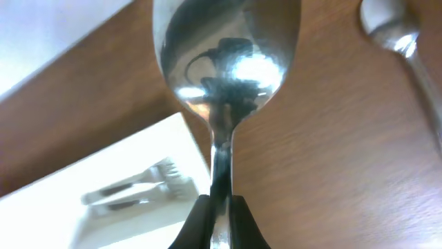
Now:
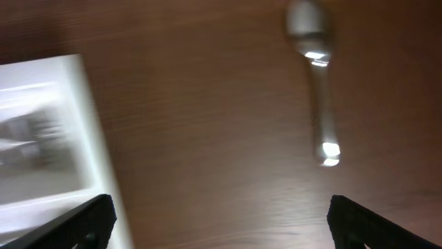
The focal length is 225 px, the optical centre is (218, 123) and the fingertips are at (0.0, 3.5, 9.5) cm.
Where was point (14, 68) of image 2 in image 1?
[144, 132]
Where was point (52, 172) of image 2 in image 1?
[182, 202]
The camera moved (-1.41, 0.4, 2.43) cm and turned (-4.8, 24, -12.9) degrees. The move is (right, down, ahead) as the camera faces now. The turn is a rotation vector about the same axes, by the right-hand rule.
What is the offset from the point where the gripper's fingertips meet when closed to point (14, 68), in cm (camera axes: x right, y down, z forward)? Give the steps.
Same point in image 1: (144, 132)
Lens distortion: small, but there's too little parallax to triangulate reliably
Depth by eye: about 17.8 cm
Right of the camera: about -16.4 cm
Down from the camera: about -4.4 cm
Offset = (right, down, depth) - fingertips = (-16.4, -4.4, 17.8) - (0.0, 3.5, 9.5) = (-16.4, -7.9, 8.3) cm
Between the fingers? no
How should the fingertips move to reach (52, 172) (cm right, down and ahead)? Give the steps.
Same point in image 1: (182, 202)
Lens distortion: small
Without the rotation = (182, 202) rotated by (4.8, -24, 12.9) degrees = (56, 171)
Disparity in x = 56 - 52 = 4 px, too small to triangulate
Depth by eye: about 24.1 cm
Right of the camera: about -18.0 cm
Down from the camera: about 5.3 cm
Offset = (right, down, depth) - fingertips = (-18.0, 5.3, 24.1) - (0.0, 3.5, 9.5) = (-18.0, 1.8, 14.6) cm
Between the fingers? no
